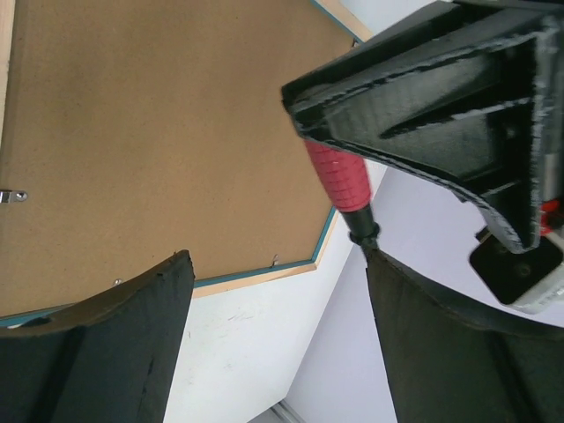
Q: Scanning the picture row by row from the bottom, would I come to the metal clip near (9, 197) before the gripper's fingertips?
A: no
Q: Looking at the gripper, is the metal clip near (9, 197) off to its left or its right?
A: left
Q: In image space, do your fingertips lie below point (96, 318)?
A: no
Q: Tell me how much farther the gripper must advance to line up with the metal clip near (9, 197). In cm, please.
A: 7cm
